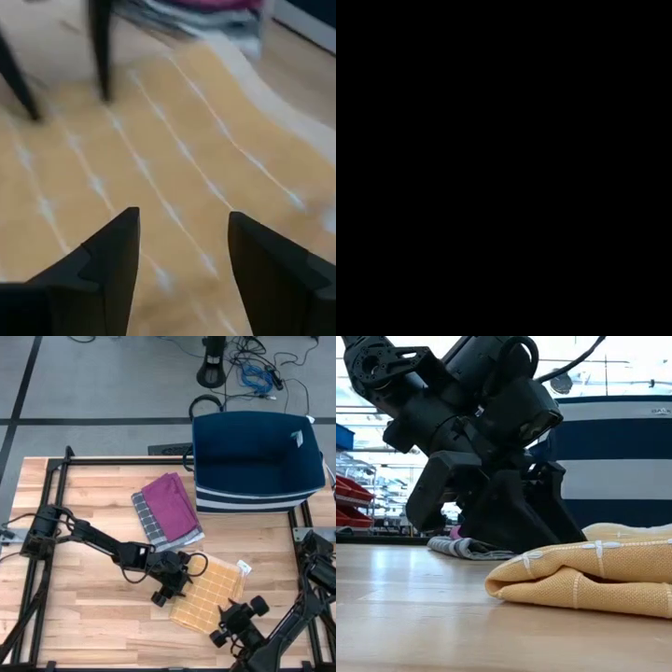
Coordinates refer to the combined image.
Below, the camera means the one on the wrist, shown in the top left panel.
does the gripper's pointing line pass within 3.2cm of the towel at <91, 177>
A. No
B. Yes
A

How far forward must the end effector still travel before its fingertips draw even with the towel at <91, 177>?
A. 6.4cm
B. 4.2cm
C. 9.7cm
A

